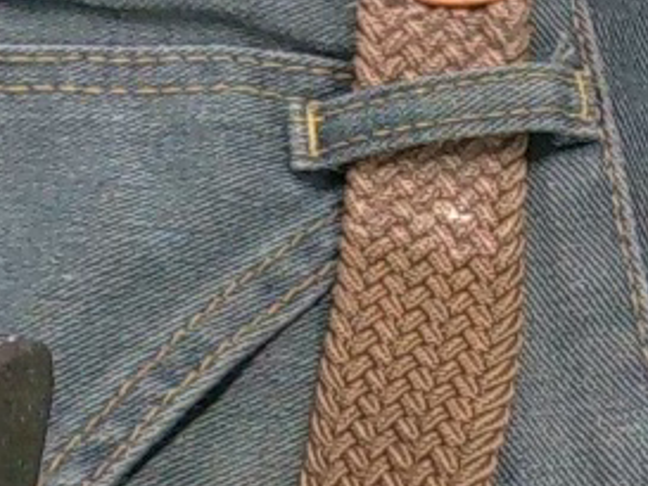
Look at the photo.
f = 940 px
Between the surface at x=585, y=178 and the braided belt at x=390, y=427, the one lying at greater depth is the surface at x=585, y=178.
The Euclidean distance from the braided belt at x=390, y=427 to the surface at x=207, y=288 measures 38 mm.
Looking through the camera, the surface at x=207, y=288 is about 151 mm away.
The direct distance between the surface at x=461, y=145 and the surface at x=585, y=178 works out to 22 mm.
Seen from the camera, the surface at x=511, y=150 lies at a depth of 154 mm.
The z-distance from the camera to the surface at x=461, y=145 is 154 mm.
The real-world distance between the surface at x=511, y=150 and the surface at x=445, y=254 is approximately 22 mm.
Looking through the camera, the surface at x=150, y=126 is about 159 mm away.
